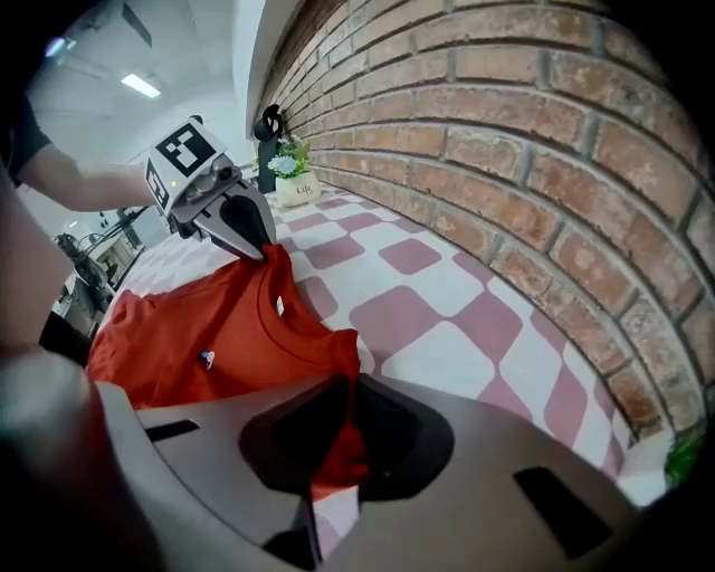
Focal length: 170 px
What depth would a depth sensor at the camera report for the spot at <280, 308>?
a: 13.1 in
b: 56.4 in
c: 6.3 in
d: 27.2 in
Answer: c
Depth reading at the spot at <342, 193>?
a: 10.3 in
b: 5.9 in
c: 18.0 in
Answer: c
what is distance of the spot at <217, 265> to the camera
a: 10.2 in
b: 20.0 in
c: 2.6 in
d: 5.2 in
Answer: a
How far into the scene is the spot at <477, 362>, counting from the camera?
a: 5.0 in
b: 24.1 in
c: 11.0 in
d: 2.3 in
Answer: a
Could you estimate how far the spot at <392, 321> is from the camera?
a: 13.3 in
b: 6.5 in
c: 27.2 in
Answer: b
